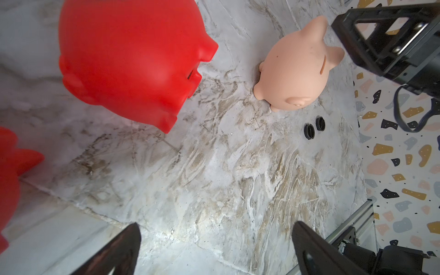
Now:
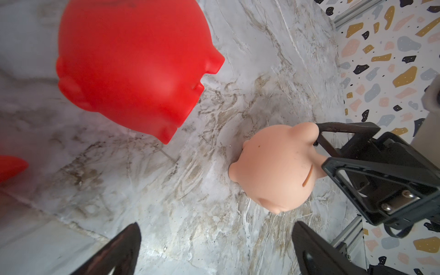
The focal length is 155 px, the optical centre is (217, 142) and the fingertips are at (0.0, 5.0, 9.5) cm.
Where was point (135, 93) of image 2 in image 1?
[131, 84]
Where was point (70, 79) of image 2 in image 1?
[73, 75]
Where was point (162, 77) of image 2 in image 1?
[156, 67]
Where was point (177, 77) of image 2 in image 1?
[170, 67]
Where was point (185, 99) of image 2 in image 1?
[180, 87]
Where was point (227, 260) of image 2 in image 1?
[232, 243]
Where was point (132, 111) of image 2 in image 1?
[130, 102]
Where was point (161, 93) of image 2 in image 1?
[156, 83]
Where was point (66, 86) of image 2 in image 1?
[70, 82]
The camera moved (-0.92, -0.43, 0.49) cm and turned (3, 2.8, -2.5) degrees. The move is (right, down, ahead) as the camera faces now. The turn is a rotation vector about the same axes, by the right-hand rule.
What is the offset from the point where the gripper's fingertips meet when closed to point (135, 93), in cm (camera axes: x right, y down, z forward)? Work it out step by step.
Same point in image 1: (131, 84)
Lens distortion: small
Without the rotation = (131, 84) rotated by (-3, -2.8, 2.5) degrees = (125, 88)
Shift in x = 125 - 135 = -10 px
Pixels from centre = 125 - 217 = -92 px
Depth = (focal length * move right - pixels from centre * move ahead) / shift = (155 * (-0.92) - (-92) * 0.49) / (-10) = (-142.6 - (-45.08)) / (-10) = -97.52 / (-10) = 9.8 cm
Right of the camera ≈ -5.2 cm
Down from the camera ≈ -2.9 cm
From the fingertips = (right, down, depth) - fingertips = (-5.2, -2.9, 9.8) - (0.0, 5.0, 9.5) = (-5.2, -7.9, 0.3) cm
If I closed now, would that point be between the fingertips? no
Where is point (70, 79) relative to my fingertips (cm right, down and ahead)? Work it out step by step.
Same point in image 1: (73, 75)
Lens distortion: small
Without the rotation = (73, 75) rotated by (-3, -2.8, 2.5) degrees = (65, 75)
Shift in x = 65 - 70 = -5 px, too small to triangulate
Depth by eye ≈ 9.5 cm
Right of the camera ≈ -9.0 cm
Down from the camera ≈ -3.7 cm
From the fingertips = (right, down, depth) - fingertips = (-9.0, -3.7, 9.5) - (0.0, 5.0, 9.5) = (-9.0, -8.7, 0.0) cm
If I closed now, would that point be between the fingertips? no
